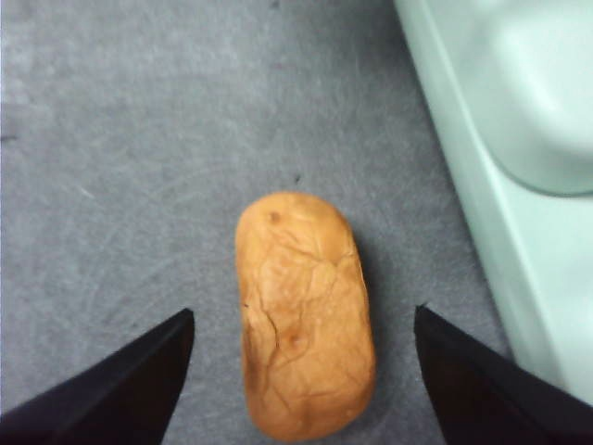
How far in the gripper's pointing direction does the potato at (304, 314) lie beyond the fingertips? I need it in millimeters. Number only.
18

